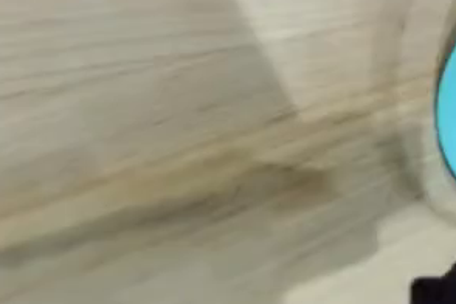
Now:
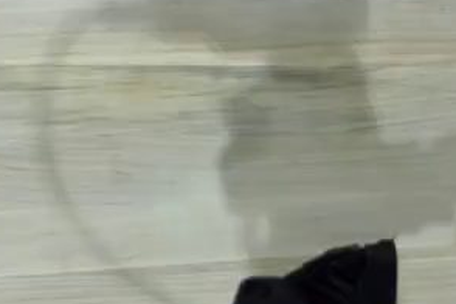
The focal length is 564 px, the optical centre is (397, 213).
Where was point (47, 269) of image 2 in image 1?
out of view
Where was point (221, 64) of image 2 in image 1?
[10, 242]
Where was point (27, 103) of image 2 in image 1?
out of view
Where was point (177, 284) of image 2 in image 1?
out of view
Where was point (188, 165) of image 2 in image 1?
out of view
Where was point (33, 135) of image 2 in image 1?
out of view
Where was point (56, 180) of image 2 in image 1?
out of view
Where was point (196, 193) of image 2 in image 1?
out of view
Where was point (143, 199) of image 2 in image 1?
out of view
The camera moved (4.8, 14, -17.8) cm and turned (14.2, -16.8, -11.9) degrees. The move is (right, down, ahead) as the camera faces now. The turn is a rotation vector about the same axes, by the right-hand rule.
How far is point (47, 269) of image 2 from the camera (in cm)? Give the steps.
Same point in image 1: out of view, so can't triangulate
Estimated depth ~ 38.9 cm
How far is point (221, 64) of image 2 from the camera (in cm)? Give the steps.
Same point in image 1: (10, 242)
Lens distortion: small
Corrected for the turn = (10, 242) rotated by (-14.2, 16.8, 11.9) degrees = (199, 316)
Disparity in y = 316 - 64 = 252 px
Pixels from centre = 316 - 213 = 103 px
Depth = (focal length * move down - pixels from centre * move ahead) / disparity = (564 * 14 - 103 * (-17.8)) / 252 = (7896 - (-1833.4)) / 252 = 9729.4 / 252 = 38.6 cm
